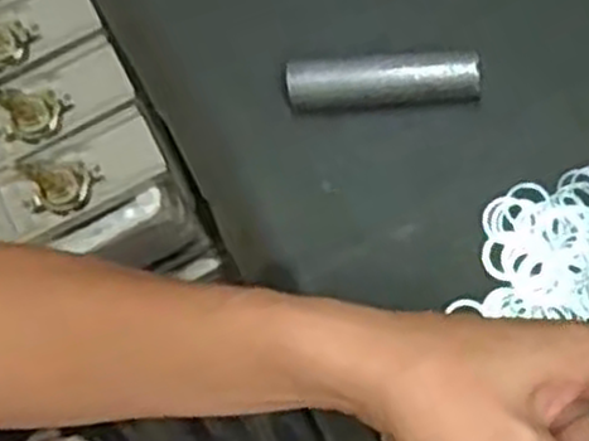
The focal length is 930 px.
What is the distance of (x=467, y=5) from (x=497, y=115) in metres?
0.061

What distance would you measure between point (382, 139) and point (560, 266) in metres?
0.111

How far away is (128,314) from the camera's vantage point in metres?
0.386

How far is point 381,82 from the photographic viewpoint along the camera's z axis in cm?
45.1

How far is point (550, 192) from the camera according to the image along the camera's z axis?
1.452ft

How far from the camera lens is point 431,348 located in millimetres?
338

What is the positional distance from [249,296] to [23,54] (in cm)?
26.5

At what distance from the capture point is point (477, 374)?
32.7 cm

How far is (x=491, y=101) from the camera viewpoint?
45.9 centimetres

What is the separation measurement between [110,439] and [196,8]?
10.23 inches

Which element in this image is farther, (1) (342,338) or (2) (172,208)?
(2) (172,208)

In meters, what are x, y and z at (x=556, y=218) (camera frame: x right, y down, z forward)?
(0.128, -0.001, 0.439)

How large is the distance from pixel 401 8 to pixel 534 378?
224mm

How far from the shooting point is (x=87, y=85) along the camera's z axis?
560mm

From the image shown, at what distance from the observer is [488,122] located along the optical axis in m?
0.458

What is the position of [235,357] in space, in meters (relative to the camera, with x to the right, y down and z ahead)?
(-0.021, 0.053, 0.366)

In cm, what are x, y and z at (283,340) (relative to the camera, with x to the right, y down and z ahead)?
(-0.3, 4.5, 35.6)

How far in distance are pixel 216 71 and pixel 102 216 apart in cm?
11.5

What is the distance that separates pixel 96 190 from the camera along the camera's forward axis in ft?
1.797
